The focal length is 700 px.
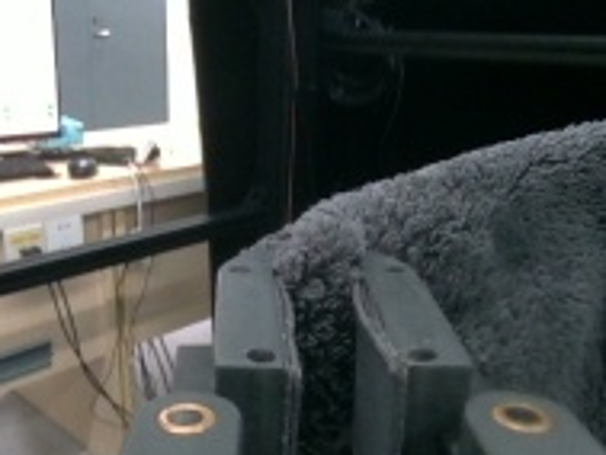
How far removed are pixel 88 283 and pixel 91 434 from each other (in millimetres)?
481

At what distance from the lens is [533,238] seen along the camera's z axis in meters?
0.17

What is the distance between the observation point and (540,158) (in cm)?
16.5

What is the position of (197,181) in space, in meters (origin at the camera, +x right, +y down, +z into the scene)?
(-0.247, -0.106, 1.603)

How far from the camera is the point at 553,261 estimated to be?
0.552 ft

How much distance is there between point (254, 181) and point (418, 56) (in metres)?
0.38

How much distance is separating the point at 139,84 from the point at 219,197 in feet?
13.32

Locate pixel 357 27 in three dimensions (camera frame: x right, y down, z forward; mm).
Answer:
(94, -359, 1289)

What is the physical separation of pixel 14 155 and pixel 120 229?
1.083 ft

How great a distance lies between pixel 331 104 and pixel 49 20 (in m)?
0.71

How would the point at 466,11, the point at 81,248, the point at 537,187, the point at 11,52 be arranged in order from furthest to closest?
the point at 11,52, the point at 466,11, the point at 81,248, the point at 537,187

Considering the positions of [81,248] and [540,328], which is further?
[81,248]

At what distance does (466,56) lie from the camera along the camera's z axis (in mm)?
1139

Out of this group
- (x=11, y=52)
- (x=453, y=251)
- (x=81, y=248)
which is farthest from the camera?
(x=11, y=52)

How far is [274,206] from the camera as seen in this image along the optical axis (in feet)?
4.45

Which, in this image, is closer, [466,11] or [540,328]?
[540,328]

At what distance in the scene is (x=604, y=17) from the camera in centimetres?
106.7

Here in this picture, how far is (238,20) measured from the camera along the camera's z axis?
4.067 ft

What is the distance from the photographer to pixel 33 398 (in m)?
1.90

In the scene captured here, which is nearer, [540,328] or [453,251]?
[453,251]

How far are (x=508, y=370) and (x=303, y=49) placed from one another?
1.17m

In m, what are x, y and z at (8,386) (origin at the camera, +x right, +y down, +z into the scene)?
(-0.615, 0.330, 1.381)

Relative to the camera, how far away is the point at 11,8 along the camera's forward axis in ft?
4.96
